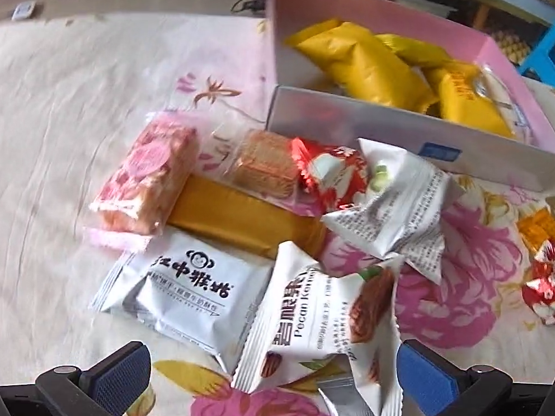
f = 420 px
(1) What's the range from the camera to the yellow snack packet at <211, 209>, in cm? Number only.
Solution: 23.4
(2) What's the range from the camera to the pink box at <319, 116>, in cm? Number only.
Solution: 25.5
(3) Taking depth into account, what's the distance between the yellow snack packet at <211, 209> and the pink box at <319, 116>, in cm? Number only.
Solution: 9.1
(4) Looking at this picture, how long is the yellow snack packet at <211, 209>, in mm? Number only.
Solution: 87
